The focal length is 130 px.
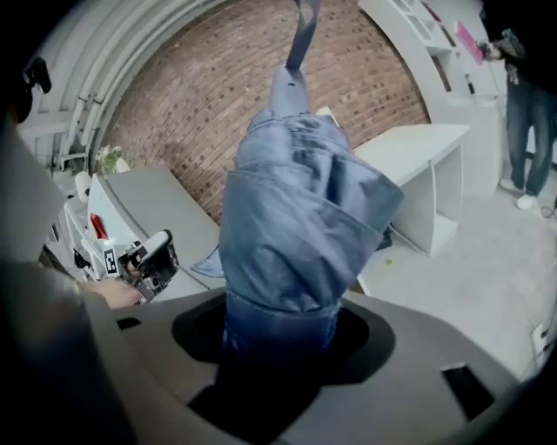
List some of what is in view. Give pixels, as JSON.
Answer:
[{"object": "umbrella", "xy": [295, 209]}]

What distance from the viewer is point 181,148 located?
0.768 m

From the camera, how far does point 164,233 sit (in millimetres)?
212

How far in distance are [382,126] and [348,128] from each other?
1.016ft

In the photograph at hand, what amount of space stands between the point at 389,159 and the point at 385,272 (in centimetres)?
75.6

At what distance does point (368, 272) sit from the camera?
33.44 inches

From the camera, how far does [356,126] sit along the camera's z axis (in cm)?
73.9

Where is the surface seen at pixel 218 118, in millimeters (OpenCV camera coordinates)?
(-423, -711, 704)

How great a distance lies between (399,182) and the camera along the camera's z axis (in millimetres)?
339

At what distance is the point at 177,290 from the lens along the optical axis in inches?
19.15

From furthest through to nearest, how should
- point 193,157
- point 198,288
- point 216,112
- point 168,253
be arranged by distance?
point 193,157 > point 216,112 > point 198,288 > point 168,253

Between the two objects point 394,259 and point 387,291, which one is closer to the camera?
point 387,291

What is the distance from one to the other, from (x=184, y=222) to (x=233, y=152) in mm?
573

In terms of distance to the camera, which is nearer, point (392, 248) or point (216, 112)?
point (216, 112)

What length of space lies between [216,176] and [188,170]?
0.243m

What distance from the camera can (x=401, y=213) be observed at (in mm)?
763

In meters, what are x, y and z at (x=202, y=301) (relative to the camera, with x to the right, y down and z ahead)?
(-0.048, 0.048, 0.066)

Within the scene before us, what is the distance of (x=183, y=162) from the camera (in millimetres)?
818
